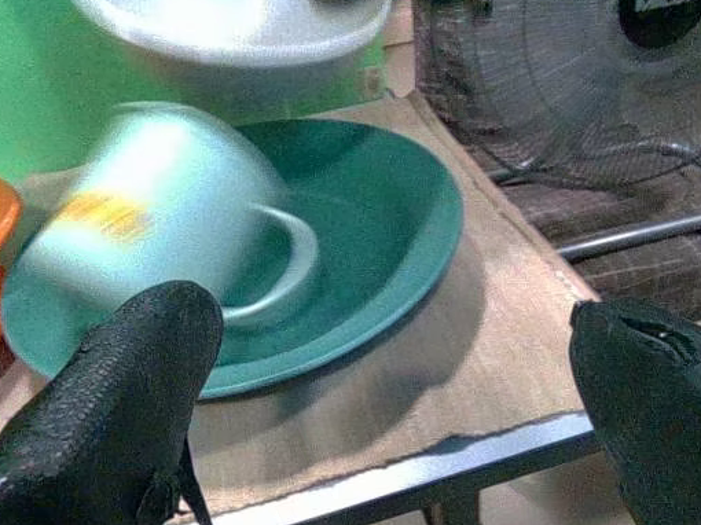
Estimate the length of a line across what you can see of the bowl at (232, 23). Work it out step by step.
Real span ≈ 13.0 cm
Edges: (96, 23), (382, 23)
Span in the image = 382 − 96 = 286 px
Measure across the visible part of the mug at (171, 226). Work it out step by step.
Real span ≈ 10.6 cm
Edges: (86, 170), (293, 307)
Span in the image = √((293 − 86)² + (307 − 170)²) = 248 px
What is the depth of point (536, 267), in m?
0.276
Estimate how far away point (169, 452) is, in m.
0.078
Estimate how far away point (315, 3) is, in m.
0.312
